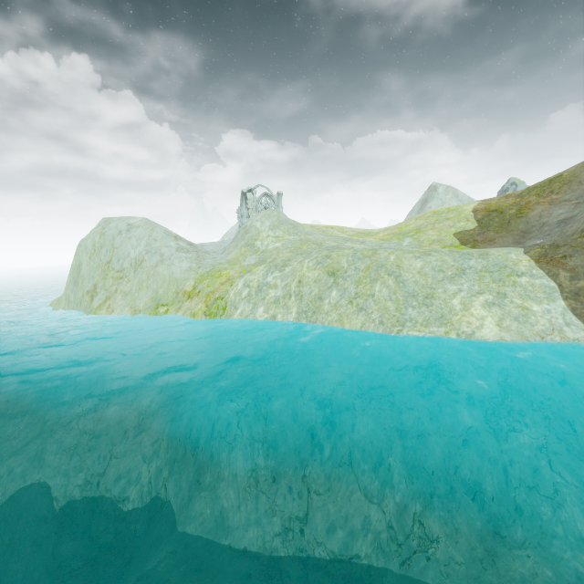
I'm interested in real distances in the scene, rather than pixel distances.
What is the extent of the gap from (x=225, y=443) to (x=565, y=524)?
1128 centimetres

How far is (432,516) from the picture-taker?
9367mm

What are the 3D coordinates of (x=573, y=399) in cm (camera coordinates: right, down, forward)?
(963, 367, 998)

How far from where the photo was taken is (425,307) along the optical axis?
47.1ft

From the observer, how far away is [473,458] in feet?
31.4

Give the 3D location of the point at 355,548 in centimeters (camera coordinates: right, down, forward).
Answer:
(221, 896, 1019)

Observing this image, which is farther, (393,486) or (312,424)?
(312,424)

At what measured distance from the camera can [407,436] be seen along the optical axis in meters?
10.7

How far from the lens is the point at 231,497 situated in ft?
37.8

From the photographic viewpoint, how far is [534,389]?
1044 cm

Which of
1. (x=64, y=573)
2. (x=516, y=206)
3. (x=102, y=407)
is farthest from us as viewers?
(x=516, y=206)

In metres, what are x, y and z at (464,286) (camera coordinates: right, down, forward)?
(8.64, -0.25, 14.59)

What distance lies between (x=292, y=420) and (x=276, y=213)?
20.5m

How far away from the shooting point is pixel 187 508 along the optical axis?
40.1ft

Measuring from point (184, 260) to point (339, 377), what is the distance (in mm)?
17682

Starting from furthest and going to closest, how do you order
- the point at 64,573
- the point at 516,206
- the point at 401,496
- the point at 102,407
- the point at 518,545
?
1. the point at 516,206
2. the point at 102,407
3. the point at 64,573
4. the point at 401,496
5. the point at 518,545

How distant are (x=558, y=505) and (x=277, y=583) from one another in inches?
348

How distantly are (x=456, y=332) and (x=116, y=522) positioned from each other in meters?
17.9

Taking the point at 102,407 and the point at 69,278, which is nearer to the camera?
the point at 102,407

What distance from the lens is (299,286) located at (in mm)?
18500

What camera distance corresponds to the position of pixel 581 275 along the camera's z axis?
13047 millimetres

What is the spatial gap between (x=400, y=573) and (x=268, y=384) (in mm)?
8030

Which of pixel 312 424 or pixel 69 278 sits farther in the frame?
pixel 69 278
